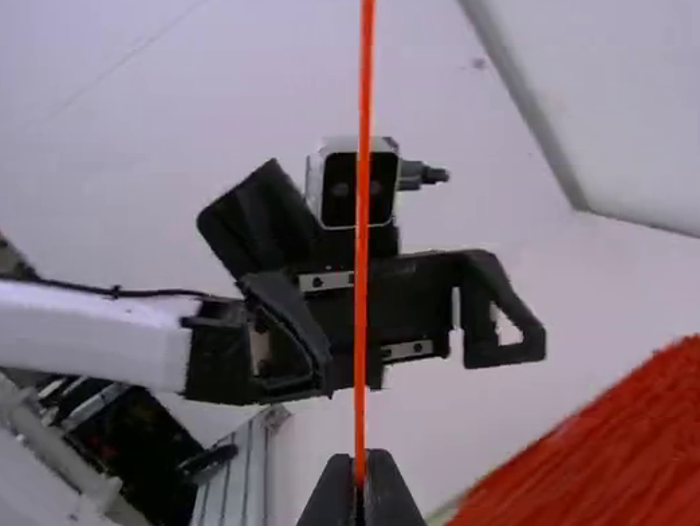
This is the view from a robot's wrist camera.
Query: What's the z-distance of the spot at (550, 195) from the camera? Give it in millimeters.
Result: Looks like 896 millimeters.
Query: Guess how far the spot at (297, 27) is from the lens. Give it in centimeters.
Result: I'd say 79.1 centimeters.
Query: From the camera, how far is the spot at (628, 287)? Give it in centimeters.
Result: Approximately 64.8 centimeters.
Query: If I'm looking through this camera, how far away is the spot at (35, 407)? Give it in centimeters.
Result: It's about 110.4 centimeters away.
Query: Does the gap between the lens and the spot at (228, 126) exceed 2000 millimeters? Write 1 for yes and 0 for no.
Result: 0
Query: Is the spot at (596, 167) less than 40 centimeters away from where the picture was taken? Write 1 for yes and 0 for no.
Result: 0
